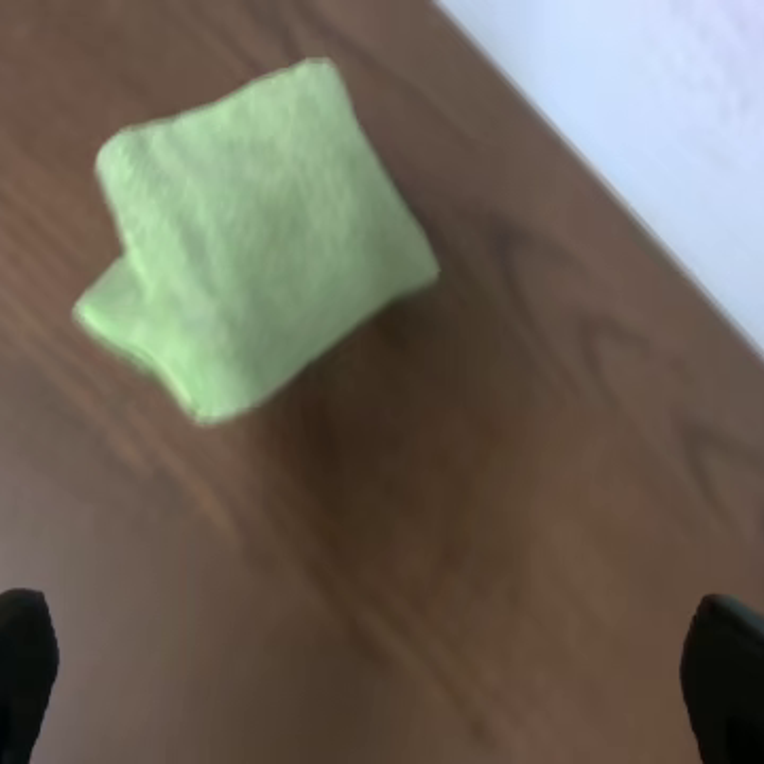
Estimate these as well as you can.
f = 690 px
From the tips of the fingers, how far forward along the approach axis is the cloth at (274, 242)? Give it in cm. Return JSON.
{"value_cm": 27.2}
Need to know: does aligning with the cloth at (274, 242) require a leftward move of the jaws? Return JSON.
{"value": true}
